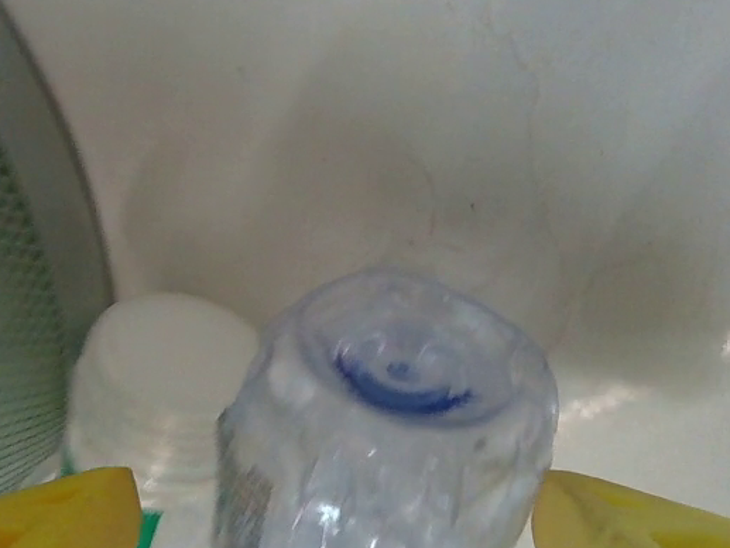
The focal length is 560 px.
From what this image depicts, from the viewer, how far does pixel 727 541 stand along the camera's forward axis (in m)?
0.071

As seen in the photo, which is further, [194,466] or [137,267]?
[137,267]

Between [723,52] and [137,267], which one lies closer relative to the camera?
[723,52]

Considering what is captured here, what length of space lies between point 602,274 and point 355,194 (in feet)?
0.149

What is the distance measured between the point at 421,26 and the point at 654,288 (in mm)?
57

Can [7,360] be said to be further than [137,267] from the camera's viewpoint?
No

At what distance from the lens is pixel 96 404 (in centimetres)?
10.5

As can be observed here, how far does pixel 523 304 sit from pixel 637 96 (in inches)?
1.51

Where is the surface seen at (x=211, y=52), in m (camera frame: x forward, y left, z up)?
(0.103, 0.029, 0.041)

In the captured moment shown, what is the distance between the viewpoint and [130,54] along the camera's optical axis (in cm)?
10.9

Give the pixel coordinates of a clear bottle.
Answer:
(387,441)

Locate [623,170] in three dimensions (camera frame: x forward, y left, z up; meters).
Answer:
(0.088, -0.040, 0.016)

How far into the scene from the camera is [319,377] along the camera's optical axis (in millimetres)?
74

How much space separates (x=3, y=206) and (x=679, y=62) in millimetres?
119

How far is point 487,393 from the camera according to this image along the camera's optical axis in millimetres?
80

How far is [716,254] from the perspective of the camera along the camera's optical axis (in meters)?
0.089

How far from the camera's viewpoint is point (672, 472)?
10.8cm

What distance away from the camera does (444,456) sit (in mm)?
74

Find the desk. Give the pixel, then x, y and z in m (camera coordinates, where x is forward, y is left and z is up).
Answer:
(444, 129), at (0.095, -0.013, 0.024)
